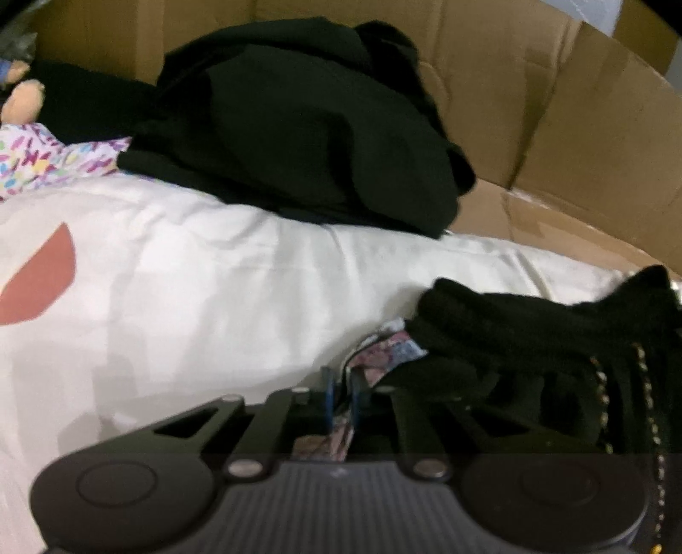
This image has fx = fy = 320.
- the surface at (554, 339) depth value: 157 mm
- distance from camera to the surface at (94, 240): 153 mm
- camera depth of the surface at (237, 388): 160 mm
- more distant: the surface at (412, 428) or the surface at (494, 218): the surface at (494, 218)
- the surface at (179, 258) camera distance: 177 mm
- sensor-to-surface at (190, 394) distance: 154 mm
